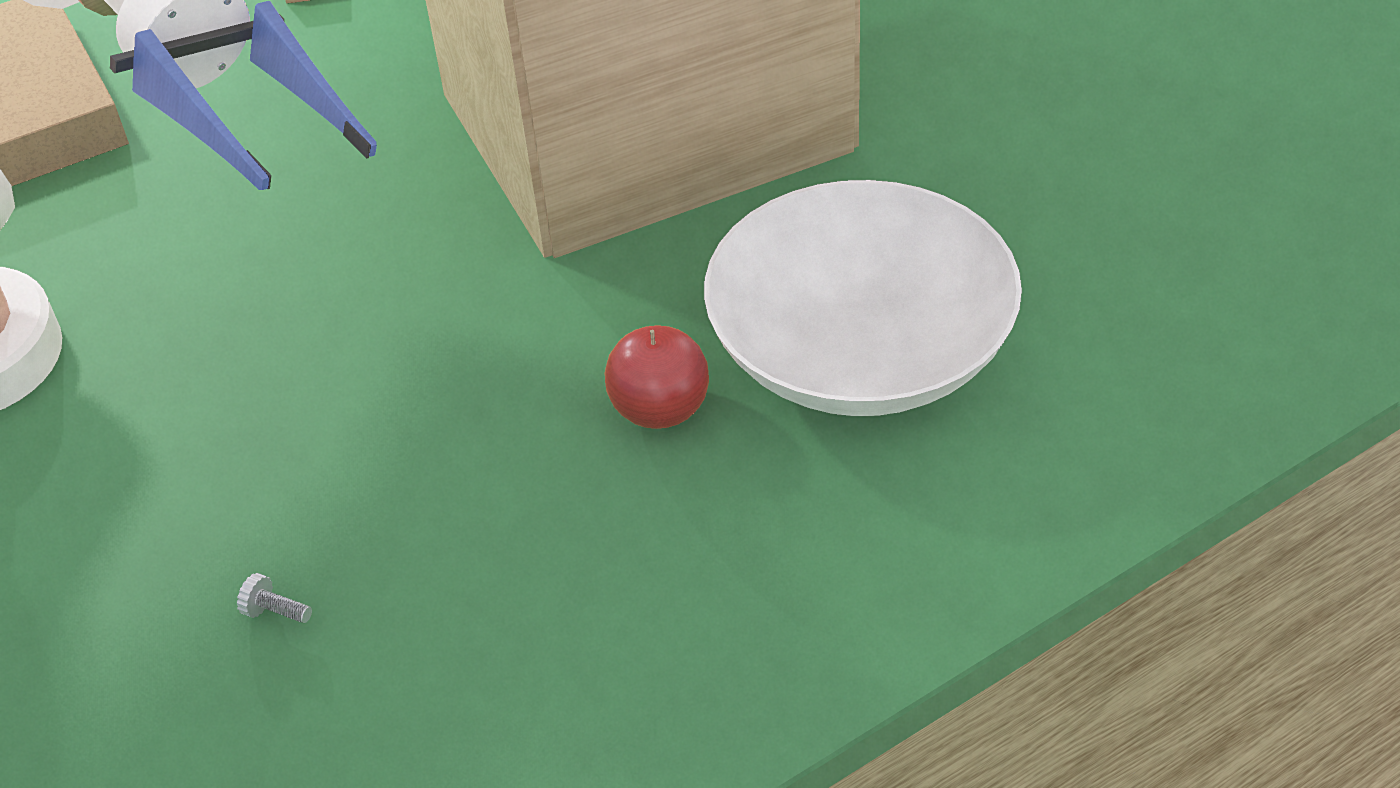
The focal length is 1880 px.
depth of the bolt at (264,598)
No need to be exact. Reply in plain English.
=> Depth: 41 in.
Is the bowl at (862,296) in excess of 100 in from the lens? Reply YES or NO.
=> NO
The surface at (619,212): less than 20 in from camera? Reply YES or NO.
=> NO
